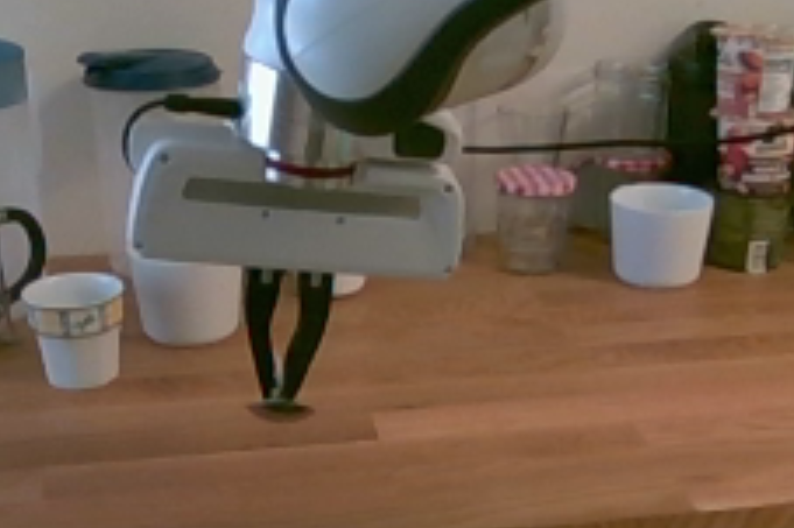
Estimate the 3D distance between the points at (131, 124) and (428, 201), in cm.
17.8
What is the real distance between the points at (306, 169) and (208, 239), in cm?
7.3
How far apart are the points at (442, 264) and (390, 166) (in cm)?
7.5
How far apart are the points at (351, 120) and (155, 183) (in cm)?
18.0
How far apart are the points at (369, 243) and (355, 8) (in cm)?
22.5
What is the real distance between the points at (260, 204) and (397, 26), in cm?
21.3
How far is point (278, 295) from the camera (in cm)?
85.5
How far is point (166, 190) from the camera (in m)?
0.81
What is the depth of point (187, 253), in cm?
82.6
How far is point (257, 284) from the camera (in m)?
0.85
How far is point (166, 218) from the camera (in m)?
0.81
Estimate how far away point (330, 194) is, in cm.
82.5
